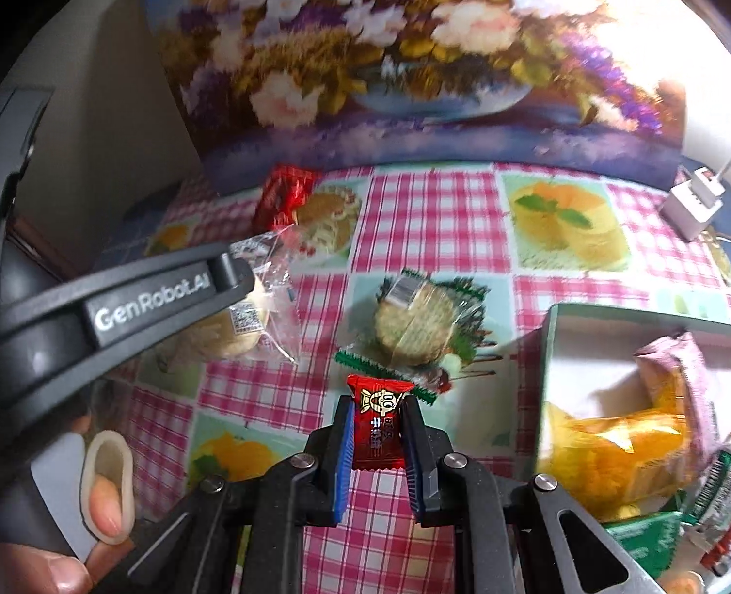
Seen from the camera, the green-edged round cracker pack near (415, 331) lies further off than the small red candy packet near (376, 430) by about 73 millimetres.
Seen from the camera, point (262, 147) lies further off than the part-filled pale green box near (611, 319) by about 170 millimetres.
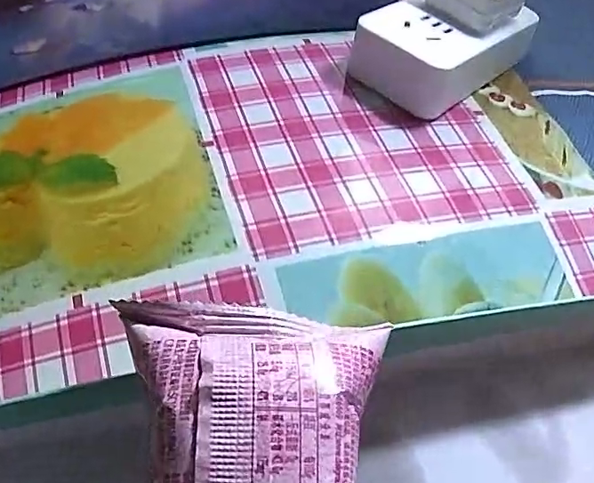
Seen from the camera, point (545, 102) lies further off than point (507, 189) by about 45 millimetres.
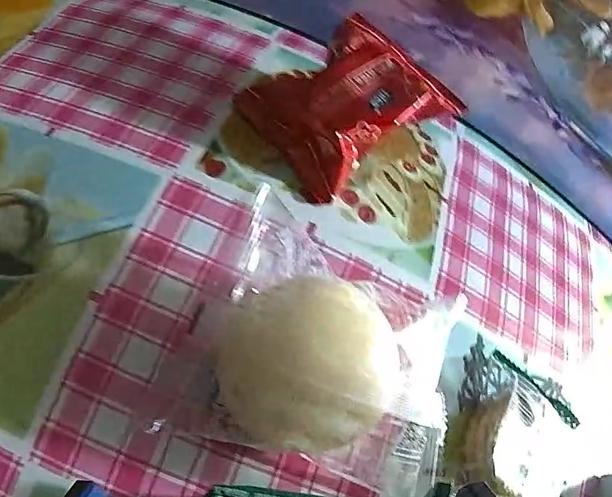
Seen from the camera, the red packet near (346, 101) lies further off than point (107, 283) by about 29 millimetres.
